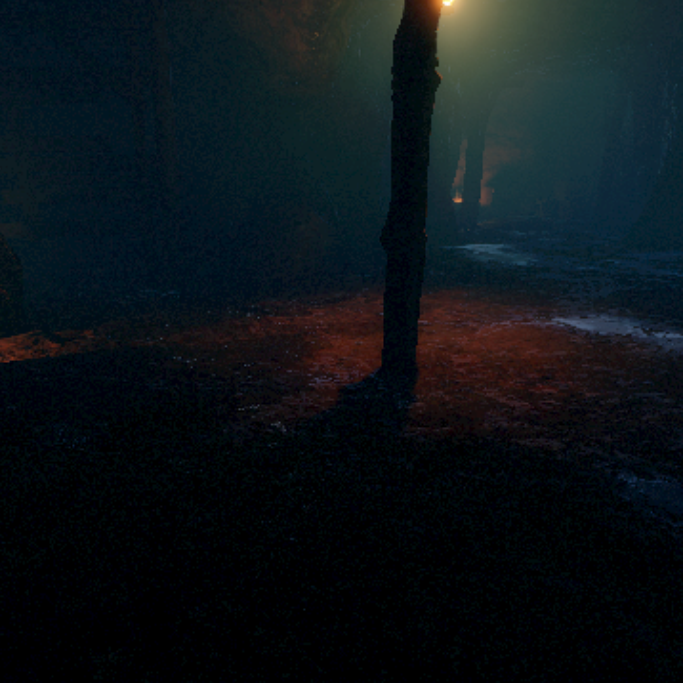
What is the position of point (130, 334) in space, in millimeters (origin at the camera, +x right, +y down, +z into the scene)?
(-2827, -73, 7955)

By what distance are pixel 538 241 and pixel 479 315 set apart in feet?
30.9

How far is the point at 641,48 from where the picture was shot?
16.7 metres

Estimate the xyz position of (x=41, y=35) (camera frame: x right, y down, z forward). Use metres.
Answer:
(-5.24, -5.23, 10.79)

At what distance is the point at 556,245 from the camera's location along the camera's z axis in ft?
55.0

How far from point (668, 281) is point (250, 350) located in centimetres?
735

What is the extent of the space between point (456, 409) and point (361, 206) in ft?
31.2

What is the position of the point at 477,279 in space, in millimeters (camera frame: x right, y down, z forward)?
(2507, -1094, 12115)

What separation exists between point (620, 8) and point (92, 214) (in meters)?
11.8

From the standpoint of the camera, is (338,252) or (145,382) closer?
(145,382)

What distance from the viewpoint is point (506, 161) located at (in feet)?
81.5

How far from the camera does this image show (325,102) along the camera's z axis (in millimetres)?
12800

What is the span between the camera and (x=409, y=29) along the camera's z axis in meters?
5.84

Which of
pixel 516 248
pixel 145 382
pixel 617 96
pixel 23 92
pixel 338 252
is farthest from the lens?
pixel 617 96

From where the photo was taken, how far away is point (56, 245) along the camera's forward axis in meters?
11.6

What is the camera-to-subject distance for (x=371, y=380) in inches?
252

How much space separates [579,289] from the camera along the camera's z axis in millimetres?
10499

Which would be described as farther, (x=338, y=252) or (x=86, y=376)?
(x=338, y=252)

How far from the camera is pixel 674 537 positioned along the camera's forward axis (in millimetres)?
3607

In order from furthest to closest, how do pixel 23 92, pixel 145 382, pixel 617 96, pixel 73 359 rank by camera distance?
pixel 617 96, pixel 23 92, pixel 73 359, pixel 145 382

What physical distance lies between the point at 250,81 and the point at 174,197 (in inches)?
110

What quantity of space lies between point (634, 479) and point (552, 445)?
2.09 feet

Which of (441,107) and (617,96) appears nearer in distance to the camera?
(441,107)
